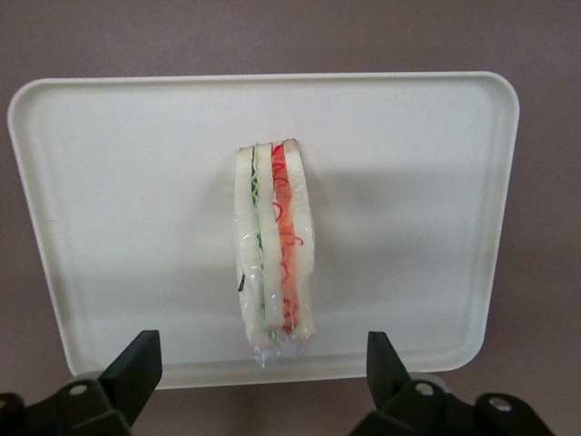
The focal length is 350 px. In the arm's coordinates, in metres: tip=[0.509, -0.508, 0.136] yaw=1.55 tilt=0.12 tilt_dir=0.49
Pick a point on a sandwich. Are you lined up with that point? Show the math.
Sandwich: at (273, 245)
Where the gripper would land: (267, 278)
Offset right in the picture ≈ 0.005 m
Offset up in the picture ≈ 0.021 m
Picture right, in the arm's axes = (cos(yaw), sin(yaw)) = (cos(1.55), sin(1.55)) = (0.021, 1.000)
Picture up, in the arm's axes = (-sin(yaw), cos(yaw)) = (-1.000, 0.021)
Move = offset right × picture right + offset up × picture up = 0.005 × (0.021, 1.000) + 0.021 × (-1.000, 0.021) = (-0.021, 0.005) m
New position = tip + move = (0.509, -0.508) + (-0.021, 0.005) = (0.488, -0.503) m
Distance to move = √((-0.021)² + 0.005²) = 0.022 m
Lined up (within 0.02 m)? 0.022 ≥ 0.02, so no
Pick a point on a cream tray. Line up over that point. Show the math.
Cream tray: at (109, 182)
Where the gripper would land: (267, 278)
Offset right in the picture ≈ -0.121 m
Offset up in the picture ≈ 0.053 m
Picture right, in the arm's axes = (cos(yaw), sin(yaw)) = (cos(1.55), sin(1.55)) = (0.021, 1.000)
Picture up, in the arm's axes = (-sin(yaw), cos(yaw)) = (-1.000, 0.021)
Move = offset right × picture right + offset up × picture up = -0.121 × (0.021, 1.000) + 0.053 × (-1.000, 0.021) = (-0.056, -0.120) m
New position = tip + move = (0.509, -0.508) + (-0.056, -0.120) = (0.453, -0.628) m
Distance to move = √((-0.056)² + (-0.120)²) = 0.132 m
Lined up before moving (within 0.02 m)? 0.132 ≥ 0.02, so no
